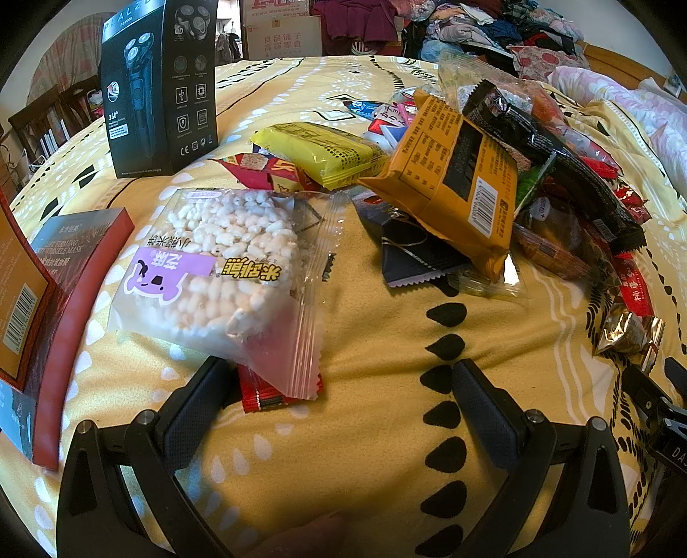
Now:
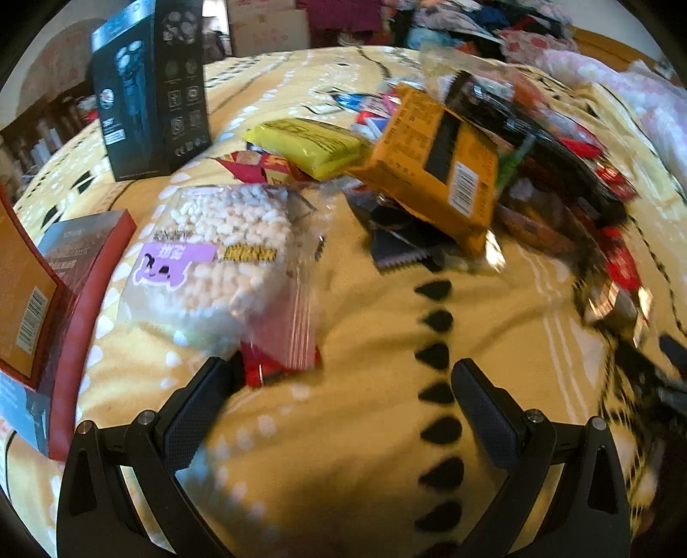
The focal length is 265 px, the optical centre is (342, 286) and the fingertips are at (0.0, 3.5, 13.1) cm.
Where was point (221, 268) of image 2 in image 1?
[219, 283]
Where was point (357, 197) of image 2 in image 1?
[368, 209]
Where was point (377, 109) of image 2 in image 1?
[391, 117]
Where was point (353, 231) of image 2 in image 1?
[363, 247]
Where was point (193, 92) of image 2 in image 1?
[201, 90]
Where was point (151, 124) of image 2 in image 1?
[156, 120]
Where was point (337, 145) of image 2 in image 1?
[349, 153]
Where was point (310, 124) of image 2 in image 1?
[321, 129]
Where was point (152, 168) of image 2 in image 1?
[155, 166]
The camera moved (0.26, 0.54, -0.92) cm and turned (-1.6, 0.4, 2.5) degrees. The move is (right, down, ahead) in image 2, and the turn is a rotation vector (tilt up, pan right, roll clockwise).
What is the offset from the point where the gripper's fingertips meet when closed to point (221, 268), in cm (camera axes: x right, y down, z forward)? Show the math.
Same point in image 1: (219, 283)
Lens distortion: too large to triangulate
Depth by eye ≈ 9.8 cm
Right of the camera ≈ -4.9 cm
Down from the camera ≈ -0.7 cm
Offset = (right, down, depth) - fingertips = (-4.9, -0.7, 9.8) - (0.0, 3.5, 13.1) = (-4.9, -4.2, -3.3) cm
Between the fingers? no
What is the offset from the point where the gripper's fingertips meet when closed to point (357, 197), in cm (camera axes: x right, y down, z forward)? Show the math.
Same point in image 1: (368, 209)
Lens distortion: small
Corrected for the turn = (368, 209) rotated by (1.6, -0.4, -2.5) degrees = (363, 200)
Shift in x = 363 - 357 = 6 px, too small to triangulate
Depth by eye ≈ 14.7 cm
Right of the camera ≈ 0.9 cm
Down from the camera ≈ -5.1 cm
Offset = (right, down, depth) - fingertips = (0.9, -5.1, 14.7) - (0.0, 3.5, 13.1) = (0.9, -8.6, 1.6) cm
Between the fingers? no
